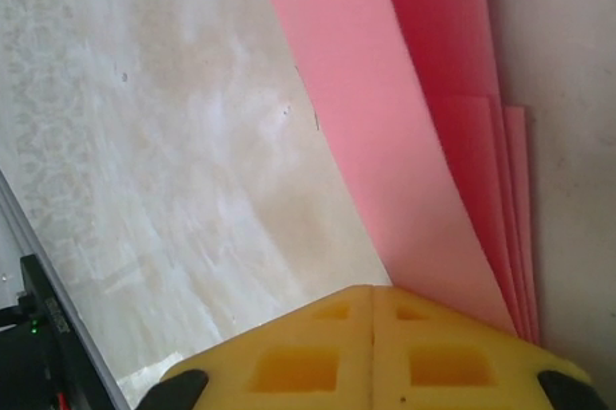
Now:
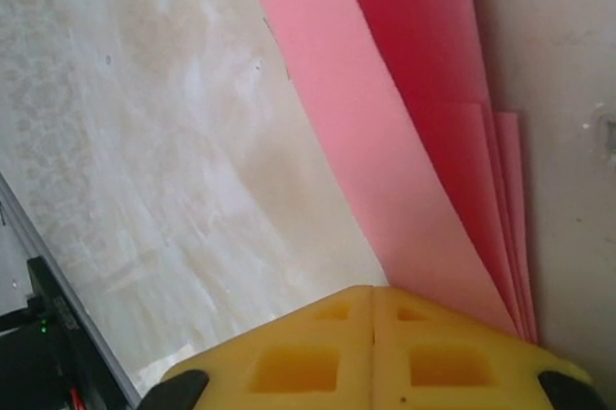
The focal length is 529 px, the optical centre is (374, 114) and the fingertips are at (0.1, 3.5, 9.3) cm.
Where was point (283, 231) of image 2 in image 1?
[297, 273]
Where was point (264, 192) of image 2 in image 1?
[281, 234]
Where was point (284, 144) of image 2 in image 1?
[308, 192]
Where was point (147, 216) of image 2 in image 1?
[154, 234]
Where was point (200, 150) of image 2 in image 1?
[216, 182]
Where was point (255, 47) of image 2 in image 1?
[283, 92]
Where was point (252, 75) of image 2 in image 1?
[278, 119]
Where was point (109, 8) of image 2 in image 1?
[129, 26]
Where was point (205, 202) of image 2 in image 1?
[217, 232]
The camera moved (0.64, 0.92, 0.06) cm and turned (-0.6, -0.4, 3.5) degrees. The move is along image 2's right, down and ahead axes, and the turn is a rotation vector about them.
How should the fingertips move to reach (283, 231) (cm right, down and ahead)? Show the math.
Match in image 1: (297, 273)
Lens distortion: small
Without the rotation = (297, 273) rotated by (0.6, 0.4, -3.5) degrees = (311, 271)
Shift in y = 271 - 231 = 40 px
Pixels from centre = 271 - 114 = 157 px
Depth = (focal length · move down - pixels from centre · move ahead) / shift = (529 · 0.92 - 157 · 0.06) / 40 = (486.68 - 9.42) / 40 = 477.26 / 40 = 11.9 cm
Right of the camera = (x - centre x) · depth / focal length = (283 - 374) · 11.9 / 529 = -2.0 cm
Down from the camera = (y - centre y) · depth / focal length = (231 - 114) · 11.9 / 529 = 2.6 cm
Offset = (right, down, depth) - fingertips = (-2.0, 2.6, 11.9) - (0.1, 3.5, 9.3) = (-2.1, -0.9, 2.6) cm
Is that point where the fingertips would close? no
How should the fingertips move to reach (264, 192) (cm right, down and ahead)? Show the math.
Match in image 1: (281, 234)
Lens distortion: small
Without the rotation = (281, 234) rotated by (0.6, 0.4, -3.5) degrees = (292, 233)
Shift in y = 233 - 192 = 41 px
Pixels from centre = 233 - 114 = 119 px
Depth = (focal length · move down - pixels from centre · move ahead) / shift = (529 · 0.92 - 119 · 0.06) / 41 = (486.68 - 7.14) / 41 = 479.54 / 41 = 11.7 cm
Right of the camera = (x - centre x) · depth / focal length = (264 - 374) · 11.7 / 529 = -2.4 cm
Down from the camera = (y - centre y) · depth / focal length = (192 - 114) · 11.7 / 529 = 1.7 cm
Offset = (right, down, depth) - fingertips = (-2.4, 1.7, 11.7) - (0.1, 3.5, 9.3) = (-2.5, -1.8, 2.4) cm
Is that point where the fingertips would close? no
